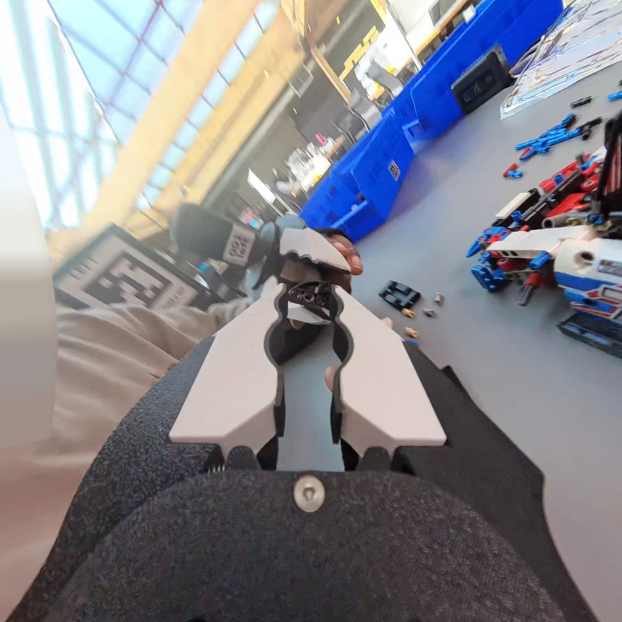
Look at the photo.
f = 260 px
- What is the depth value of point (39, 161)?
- Around 434.9 centimeters.
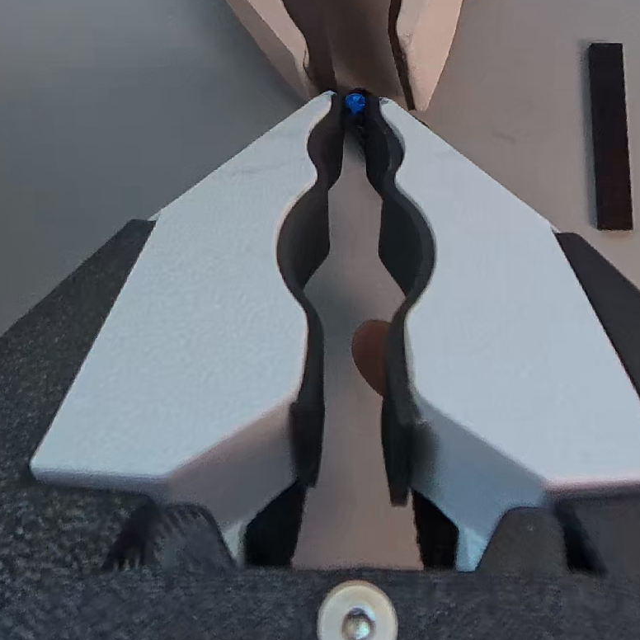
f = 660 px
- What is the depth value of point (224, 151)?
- Around 16.6 centimeters.
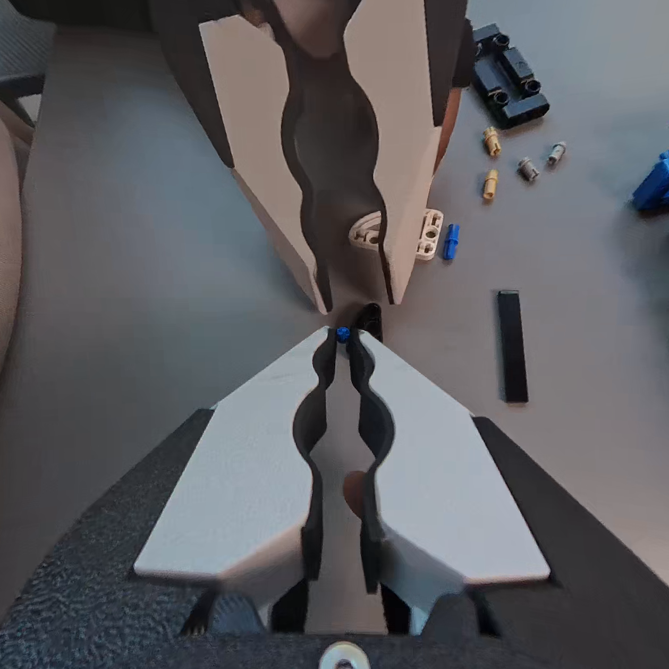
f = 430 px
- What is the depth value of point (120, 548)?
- Around 6.5 centimeters.
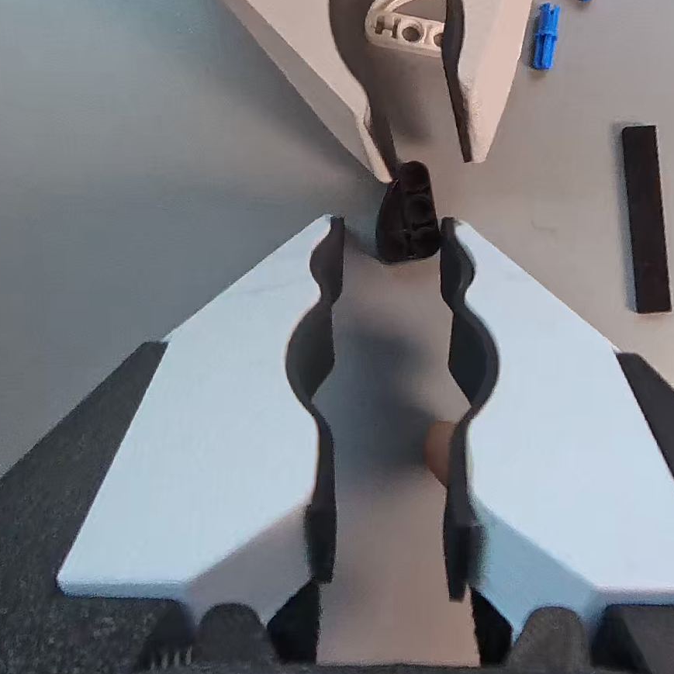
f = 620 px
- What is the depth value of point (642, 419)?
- Around 8.0 centimeters.
